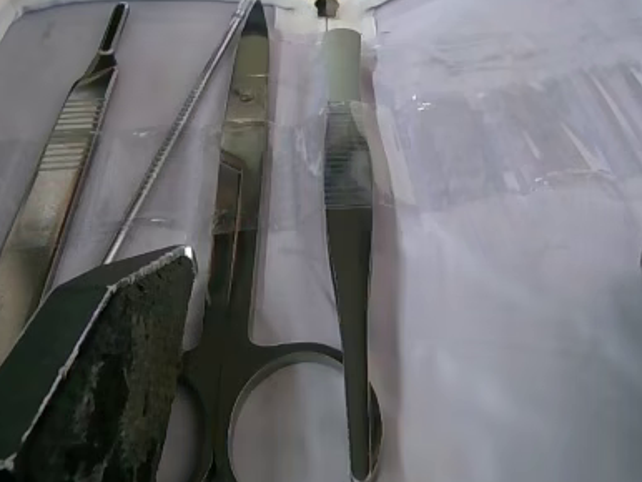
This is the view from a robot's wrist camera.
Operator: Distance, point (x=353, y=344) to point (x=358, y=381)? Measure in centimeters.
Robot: 0.6 cm.
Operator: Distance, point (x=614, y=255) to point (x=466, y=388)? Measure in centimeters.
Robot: 3.3 cm.
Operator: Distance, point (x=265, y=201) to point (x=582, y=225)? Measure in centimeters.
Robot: 5.6 cm.
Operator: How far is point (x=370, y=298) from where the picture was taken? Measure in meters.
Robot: 0.104 m.
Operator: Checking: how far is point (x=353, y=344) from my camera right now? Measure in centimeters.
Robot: 9.9 cm.
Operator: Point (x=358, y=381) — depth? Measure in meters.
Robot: 0.095 m.
